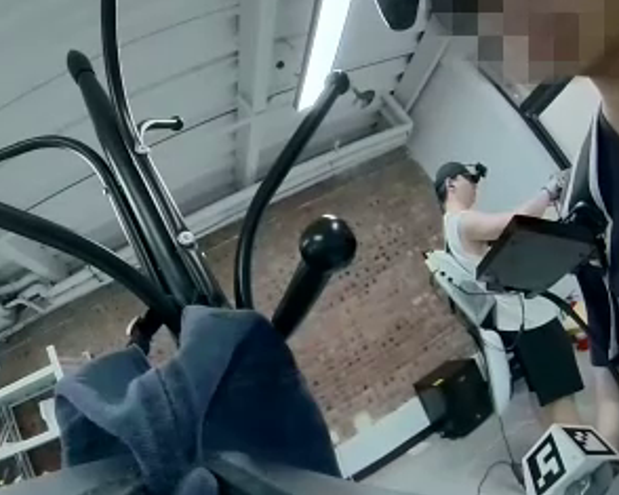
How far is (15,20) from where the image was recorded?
2.610 feet

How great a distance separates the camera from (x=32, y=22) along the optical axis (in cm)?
86.0

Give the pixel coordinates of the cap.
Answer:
(217, 394)

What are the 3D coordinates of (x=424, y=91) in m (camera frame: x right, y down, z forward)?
(1.145, -1.459, 3.096)

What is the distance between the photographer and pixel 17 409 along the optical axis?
1694 mm

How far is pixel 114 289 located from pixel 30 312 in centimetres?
83.1

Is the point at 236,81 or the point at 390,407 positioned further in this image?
the point at 390,407

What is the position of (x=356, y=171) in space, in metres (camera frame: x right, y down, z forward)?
(0.493, -0.763, 3.410)

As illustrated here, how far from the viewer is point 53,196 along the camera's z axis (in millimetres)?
1667

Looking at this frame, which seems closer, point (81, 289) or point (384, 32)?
point (81, 289)

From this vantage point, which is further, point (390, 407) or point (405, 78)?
point (405, 78)

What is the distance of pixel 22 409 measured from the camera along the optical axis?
1.71m

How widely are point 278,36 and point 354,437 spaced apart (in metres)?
2.93

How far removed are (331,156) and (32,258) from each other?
258.3 cm

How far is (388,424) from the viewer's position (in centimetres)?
256.4

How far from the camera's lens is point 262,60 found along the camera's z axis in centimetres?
168.1

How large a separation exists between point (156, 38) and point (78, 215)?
1420 millimetres

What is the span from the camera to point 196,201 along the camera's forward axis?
2881mm
